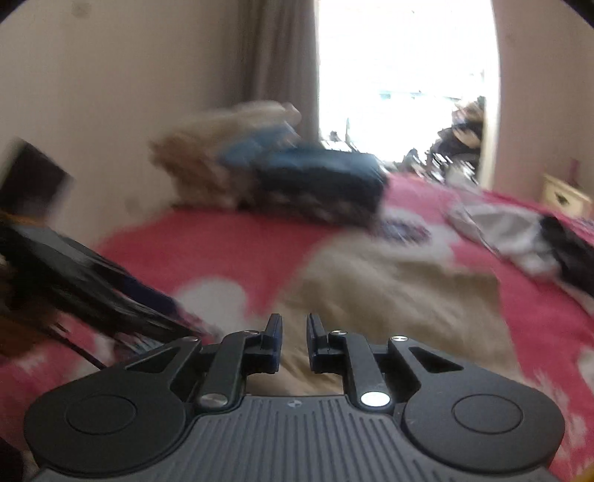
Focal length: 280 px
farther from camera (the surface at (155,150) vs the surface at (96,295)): the surface at (155,150)
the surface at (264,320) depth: 278mm
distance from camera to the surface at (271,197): 525mm
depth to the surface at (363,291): 232mm
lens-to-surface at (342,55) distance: 2695mm
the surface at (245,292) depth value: 321mm
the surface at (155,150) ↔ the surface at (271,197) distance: 285mm
